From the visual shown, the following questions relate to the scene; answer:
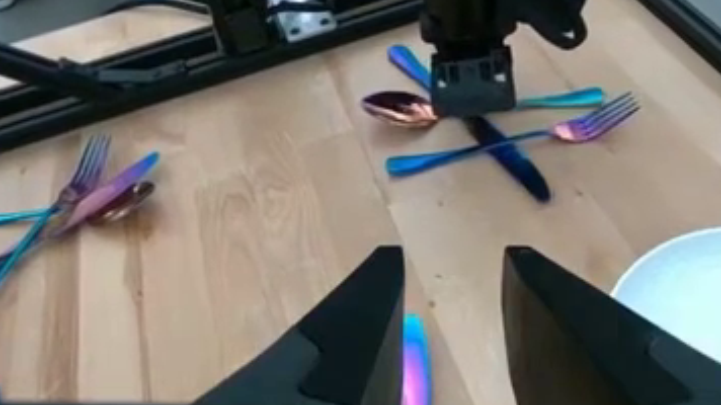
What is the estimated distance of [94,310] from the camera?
0.49 m

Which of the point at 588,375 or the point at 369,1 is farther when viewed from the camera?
the point at 369,1

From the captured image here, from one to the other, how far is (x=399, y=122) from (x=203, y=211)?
174 millimetres

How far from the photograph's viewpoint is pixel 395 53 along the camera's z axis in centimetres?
60.4

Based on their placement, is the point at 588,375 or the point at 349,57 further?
the point at 349,57

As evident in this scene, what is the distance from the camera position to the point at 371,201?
50.4 centimetres

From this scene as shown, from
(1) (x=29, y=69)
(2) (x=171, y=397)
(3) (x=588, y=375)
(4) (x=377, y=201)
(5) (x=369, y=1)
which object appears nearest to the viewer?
(3) (x=588, y=375)

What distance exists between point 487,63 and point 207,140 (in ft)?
0.87

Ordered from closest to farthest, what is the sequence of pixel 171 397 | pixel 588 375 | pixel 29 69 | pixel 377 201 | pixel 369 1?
pixel 588 375 < pixel 171 397 < pixel 377 201 < pixel 29 69 < pixel 369 1

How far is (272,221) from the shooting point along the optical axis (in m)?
0.51

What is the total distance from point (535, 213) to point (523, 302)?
390 millimetres

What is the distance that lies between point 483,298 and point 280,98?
27.8 cm

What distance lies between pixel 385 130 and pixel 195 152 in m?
0.17

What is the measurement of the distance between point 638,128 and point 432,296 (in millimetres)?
217

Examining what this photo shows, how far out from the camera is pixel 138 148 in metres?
0.59

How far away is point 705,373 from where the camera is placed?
65mm

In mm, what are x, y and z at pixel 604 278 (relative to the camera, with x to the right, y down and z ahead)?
(160, 50, 426)

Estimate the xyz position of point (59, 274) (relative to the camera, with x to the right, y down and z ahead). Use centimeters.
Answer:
(-22.7, 5.4, 51.2)

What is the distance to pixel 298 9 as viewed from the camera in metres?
0.63

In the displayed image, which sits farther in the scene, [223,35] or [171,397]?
[223,35]

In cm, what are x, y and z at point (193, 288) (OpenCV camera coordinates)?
(-11.9, 6.1, 48.1)

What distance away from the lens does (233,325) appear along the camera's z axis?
1.497ft

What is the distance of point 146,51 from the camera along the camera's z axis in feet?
2.13
